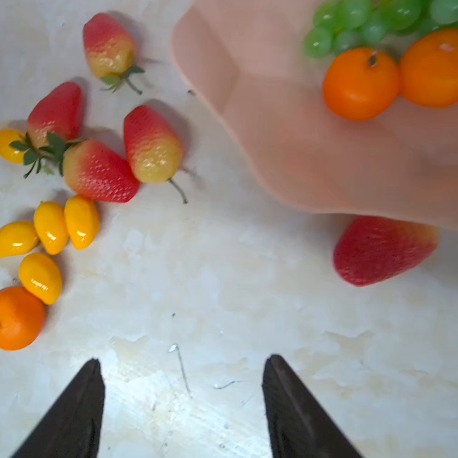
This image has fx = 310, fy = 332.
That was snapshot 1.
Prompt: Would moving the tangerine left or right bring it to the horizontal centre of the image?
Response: Left

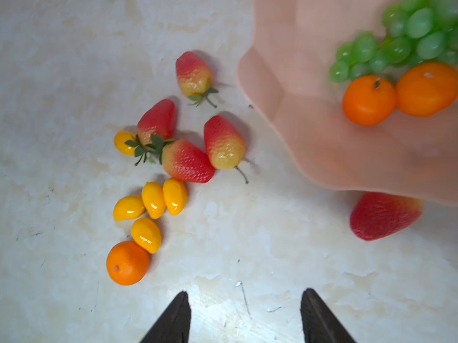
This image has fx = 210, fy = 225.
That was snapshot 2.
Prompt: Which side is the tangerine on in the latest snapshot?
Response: Right

